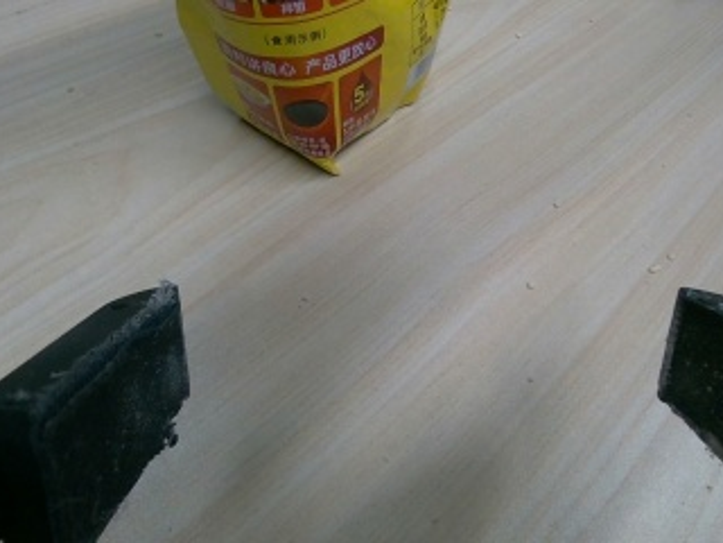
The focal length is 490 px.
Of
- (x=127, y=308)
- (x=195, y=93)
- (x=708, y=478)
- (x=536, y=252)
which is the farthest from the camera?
(x=195, y=93)

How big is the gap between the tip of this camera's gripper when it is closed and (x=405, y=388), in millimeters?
31

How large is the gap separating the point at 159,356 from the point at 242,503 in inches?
2.20

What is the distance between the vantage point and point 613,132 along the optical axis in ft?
0.627

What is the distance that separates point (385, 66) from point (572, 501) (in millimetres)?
129

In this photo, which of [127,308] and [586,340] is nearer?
[127,308]

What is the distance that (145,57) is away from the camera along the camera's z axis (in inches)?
7.58

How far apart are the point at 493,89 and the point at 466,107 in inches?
0.70

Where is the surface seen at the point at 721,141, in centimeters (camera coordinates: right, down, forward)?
(14.8, -5.3, 19.4)

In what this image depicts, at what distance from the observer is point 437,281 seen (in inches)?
5.92

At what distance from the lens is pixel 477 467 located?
123mm

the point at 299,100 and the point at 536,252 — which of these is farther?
the point at 536,252

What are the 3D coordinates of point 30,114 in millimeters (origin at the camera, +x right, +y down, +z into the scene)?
(-114, -54, 172)

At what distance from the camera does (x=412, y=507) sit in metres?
0.117

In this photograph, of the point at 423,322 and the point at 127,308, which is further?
the point at 423,322

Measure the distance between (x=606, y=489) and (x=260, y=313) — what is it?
103 millimetres

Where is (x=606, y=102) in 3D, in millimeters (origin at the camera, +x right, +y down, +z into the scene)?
(102, -70, 200)

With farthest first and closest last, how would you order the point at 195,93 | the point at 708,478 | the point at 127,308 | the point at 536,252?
the point at 195,93 > the point at 536,252 > the point at 708,478 > the point at 127,308

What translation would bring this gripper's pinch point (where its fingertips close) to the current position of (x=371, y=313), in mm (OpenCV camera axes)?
(-11, 5, 30)

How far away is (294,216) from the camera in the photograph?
6.25 inches

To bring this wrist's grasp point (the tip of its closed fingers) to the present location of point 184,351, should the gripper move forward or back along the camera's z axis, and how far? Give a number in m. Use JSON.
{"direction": "back", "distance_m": 0.028}

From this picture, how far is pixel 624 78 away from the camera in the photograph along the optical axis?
210 mm

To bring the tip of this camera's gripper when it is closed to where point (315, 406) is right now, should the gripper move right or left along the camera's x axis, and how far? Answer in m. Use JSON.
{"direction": "left", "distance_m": 0.026}

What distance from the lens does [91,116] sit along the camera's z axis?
17.4cm

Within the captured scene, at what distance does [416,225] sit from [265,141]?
6.2 cm

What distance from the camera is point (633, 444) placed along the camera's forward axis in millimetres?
129

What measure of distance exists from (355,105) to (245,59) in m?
0.035
